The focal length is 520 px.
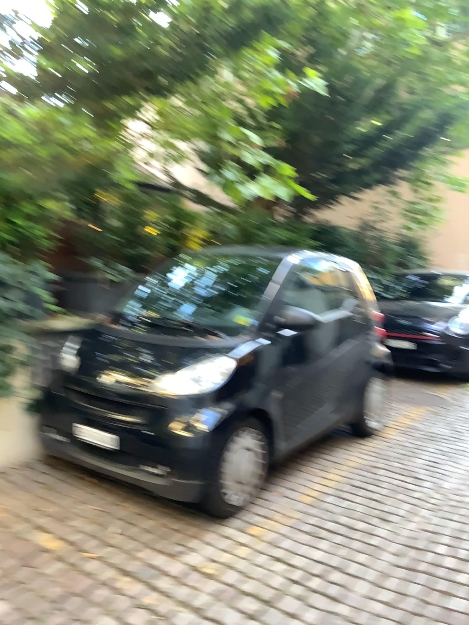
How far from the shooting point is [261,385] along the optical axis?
3.19 metres

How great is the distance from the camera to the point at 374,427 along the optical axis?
4.36m

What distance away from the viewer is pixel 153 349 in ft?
9.50

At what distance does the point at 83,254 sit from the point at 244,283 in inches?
54.6

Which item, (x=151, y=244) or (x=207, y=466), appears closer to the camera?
(x=207, y=466)

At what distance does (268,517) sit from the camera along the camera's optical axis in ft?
9.14

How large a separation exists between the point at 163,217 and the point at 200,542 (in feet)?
10.5

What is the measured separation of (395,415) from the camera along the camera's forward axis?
4.67 m

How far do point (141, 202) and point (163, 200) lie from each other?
0.33m

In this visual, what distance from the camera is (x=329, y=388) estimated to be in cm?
392

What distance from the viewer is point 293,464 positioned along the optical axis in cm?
357

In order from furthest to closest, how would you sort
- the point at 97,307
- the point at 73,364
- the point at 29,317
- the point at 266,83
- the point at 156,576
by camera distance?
1. the point at 266,83
2. the point at 97,307
3. the point at 29,317
4. the point at 73,364
5. the point at 156,576

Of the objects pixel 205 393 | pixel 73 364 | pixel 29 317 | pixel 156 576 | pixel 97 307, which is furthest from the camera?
pixel 97 307

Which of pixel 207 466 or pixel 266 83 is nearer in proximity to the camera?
pixel 207 466

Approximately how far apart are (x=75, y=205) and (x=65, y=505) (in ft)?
7.53

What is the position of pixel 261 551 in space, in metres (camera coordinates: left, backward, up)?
(-0.13, -2.46, -1.17)

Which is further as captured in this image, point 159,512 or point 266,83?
point 266,83

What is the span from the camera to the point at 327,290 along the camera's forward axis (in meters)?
4.15

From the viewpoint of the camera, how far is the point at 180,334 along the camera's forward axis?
299cm

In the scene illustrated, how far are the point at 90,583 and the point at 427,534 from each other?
65.5 inches

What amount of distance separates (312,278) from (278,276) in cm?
70

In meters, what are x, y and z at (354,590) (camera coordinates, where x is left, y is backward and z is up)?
(-0.51, -2.21, -1.22)

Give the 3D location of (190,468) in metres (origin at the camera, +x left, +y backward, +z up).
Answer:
(0.22, -2.63, -0.82)
